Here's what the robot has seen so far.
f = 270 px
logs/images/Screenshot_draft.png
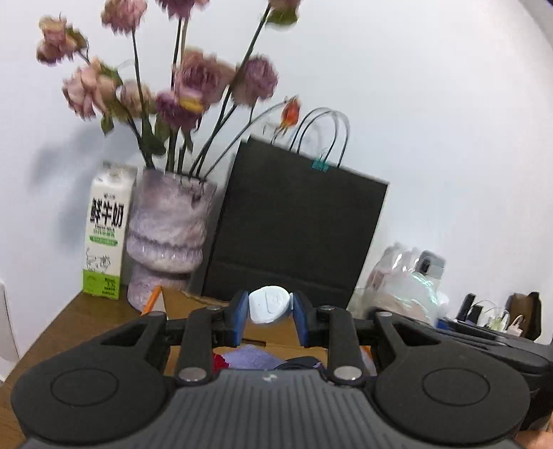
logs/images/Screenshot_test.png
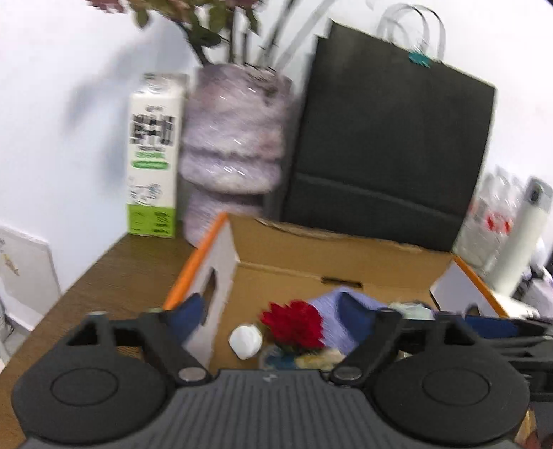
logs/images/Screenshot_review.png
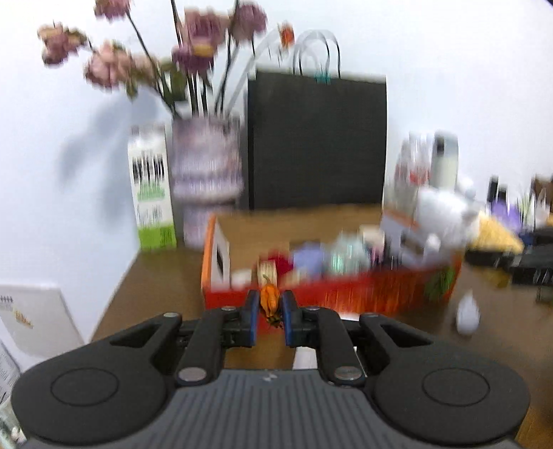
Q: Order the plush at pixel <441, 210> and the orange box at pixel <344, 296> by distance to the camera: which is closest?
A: plush
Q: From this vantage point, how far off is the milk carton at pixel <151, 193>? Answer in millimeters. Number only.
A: 442
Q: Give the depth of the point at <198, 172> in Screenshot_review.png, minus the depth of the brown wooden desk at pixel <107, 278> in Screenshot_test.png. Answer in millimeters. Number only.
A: 160
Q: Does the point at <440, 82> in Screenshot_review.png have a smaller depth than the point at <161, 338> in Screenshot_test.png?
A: no
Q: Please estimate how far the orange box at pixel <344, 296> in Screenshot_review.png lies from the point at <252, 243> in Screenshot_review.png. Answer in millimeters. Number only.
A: 245
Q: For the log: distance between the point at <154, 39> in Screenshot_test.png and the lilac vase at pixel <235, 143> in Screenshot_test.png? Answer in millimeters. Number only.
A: 285
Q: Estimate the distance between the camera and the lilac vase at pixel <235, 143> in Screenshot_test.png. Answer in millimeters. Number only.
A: 281
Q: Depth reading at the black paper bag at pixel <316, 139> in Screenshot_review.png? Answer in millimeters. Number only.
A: 460
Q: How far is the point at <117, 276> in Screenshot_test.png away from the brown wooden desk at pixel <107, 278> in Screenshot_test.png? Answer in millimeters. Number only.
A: 13
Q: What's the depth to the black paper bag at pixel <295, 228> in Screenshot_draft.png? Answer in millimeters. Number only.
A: 427
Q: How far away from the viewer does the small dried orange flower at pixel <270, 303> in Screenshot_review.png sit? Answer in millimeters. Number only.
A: 140
